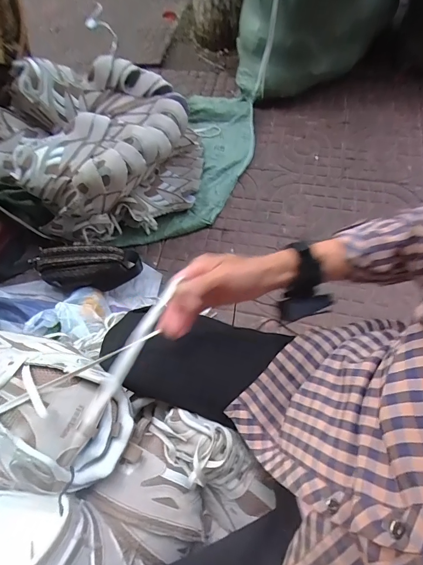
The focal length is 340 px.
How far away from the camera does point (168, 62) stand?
4.340 feet

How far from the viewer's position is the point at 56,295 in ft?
3.09

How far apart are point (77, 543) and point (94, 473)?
0.209ft

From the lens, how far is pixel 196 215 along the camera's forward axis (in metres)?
1.01

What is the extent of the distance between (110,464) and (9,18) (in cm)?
100.1

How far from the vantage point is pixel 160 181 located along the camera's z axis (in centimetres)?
94.5

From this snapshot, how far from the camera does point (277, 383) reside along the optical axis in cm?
42.8

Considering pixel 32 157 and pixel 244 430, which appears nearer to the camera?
pixel 244 430

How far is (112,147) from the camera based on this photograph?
0.76 meters

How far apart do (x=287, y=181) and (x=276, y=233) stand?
19.6cm

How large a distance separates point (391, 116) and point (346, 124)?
142mm

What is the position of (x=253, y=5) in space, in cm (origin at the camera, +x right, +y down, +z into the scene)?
(12.9, -85.3, 101.4)

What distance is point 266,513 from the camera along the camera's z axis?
449mm

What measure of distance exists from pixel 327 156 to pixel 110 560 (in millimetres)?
1081

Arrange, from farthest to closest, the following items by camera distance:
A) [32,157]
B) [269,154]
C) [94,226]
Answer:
[269,154], [94,226], [32,157]

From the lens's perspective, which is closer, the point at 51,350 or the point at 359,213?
the point at 51,350

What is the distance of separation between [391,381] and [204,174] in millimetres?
918

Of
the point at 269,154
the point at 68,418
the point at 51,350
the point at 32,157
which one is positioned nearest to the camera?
the point at 68,418

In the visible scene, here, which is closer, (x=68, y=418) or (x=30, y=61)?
(x=68, y=418)

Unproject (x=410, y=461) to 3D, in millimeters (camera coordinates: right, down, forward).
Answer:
(130, 117, 226)

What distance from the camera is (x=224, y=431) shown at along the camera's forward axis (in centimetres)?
44.6

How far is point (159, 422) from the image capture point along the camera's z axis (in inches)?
17.76

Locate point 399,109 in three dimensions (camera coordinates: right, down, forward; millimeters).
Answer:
(621, -571, 1093)
